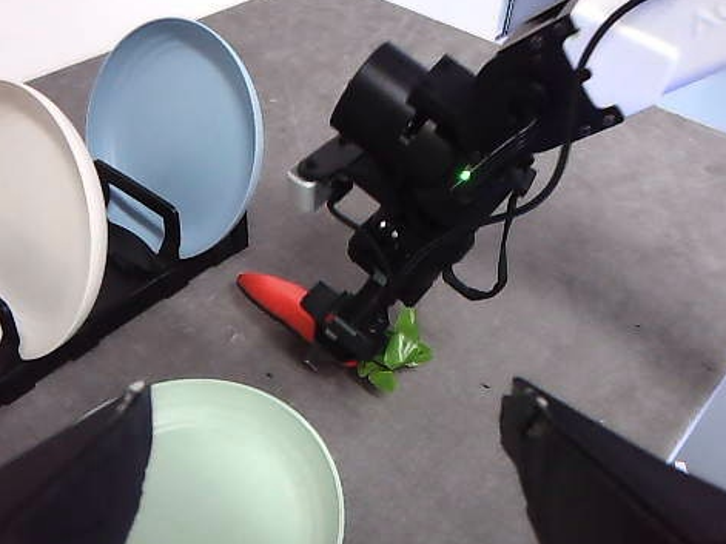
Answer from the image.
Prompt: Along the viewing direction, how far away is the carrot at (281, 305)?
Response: approx. 56.0 centimetres

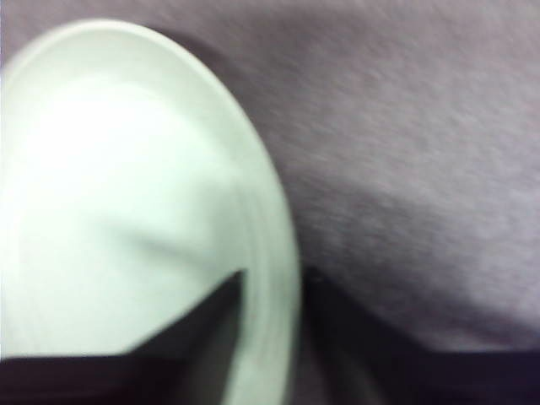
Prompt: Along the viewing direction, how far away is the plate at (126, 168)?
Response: approx. 15.7 centimetres

